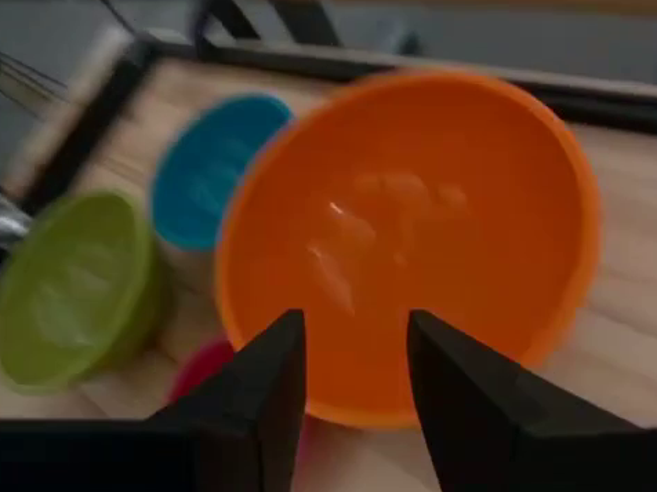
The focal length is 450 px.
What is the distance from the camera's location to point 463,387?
7.3 centimetres

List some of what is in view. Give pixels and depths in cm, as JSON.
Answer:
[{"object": "orange bowl", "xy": [406, 234], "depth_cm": 31.7}]

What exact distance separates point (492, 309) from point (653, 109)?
189 millimetres

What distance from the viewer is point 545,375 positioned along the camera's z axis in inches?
11.05

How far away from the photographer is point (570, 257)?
22.0 cm

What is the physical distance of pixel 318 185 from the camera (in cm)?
32.9

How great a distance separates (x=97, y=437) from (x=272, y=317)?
26.1 centimetres

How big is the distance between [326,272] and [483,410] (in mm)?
258

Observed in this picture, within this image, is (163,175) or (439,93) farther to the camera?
(163,175)

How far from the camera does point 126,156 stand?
0.562 metres

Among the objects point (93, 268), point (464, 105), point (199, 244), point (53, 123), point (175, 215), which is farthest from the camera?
point (53, 123)

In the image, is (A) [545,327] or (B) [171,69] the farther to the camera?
(B) [171,69]

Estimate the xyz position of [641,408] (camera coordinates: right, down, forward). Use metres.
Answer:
(0.178, 0.093, 0.256)

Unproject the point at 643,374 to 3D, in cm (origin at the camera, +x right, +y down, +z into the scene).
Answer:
(18.3, 7.5, 26.2)

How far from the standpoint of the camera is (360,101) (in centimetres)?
30.9

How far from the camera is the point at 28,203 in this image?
0.588 meters

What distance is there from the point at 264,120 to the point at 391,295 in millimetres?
203

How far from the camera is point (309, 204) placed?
330 mm
